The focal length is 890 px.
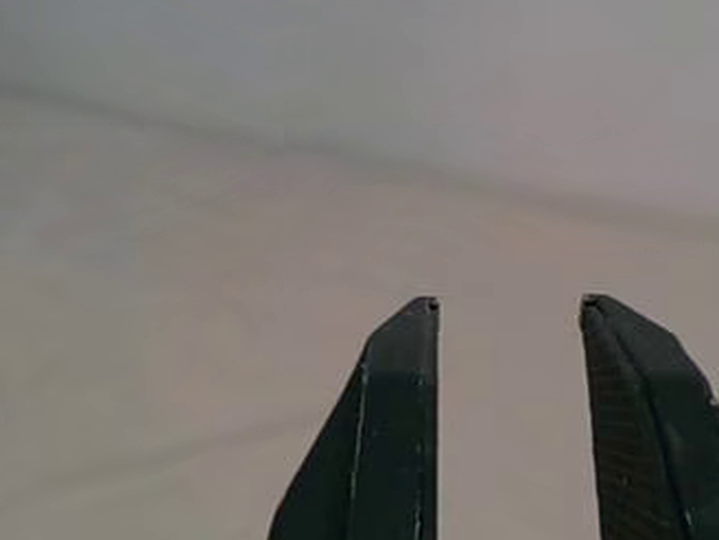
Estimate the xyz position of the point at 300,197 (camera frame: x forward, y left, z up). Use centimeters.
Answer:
(87.7, 5.7, 7.2)

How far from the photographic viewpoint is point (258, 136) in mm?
981

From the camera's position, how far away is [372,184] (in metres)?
0.893

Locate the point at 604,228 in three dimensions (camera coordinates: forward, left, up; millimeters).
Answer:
(819, -230, 39)

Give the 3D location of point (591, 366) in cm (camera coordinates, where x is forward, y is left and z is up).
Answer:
(10.3, -2.7, -1.1)

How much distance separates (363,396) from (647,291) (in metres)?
0.697

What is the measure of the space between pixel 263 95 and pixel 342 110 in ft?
0.302

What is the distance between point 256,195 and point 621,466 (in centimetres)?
80.9

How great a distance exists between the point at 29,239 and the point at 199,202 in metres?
0.158

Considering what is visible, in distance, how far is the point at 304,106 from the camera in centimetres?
93.5

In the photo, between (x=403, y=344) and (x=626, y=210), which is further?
(x=626, y=210)

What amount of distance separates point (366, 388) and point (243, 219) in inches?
30.35

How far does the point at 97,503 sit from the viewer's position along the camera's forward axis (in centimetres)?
58.8

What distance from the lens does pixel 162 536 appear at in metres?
0.564

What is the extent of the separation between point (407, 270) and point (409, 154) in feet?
0.598

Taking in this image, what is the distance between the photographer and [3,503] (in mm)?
593

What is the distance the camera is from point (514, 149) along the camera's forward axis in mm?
865

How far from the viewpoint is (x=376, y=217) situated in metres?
0.844

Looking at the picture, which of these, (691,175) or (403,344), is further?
(691,175)

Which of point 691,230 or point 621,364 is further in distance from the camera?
point 691,230

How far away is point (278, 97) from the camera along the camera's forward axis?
3.090ft
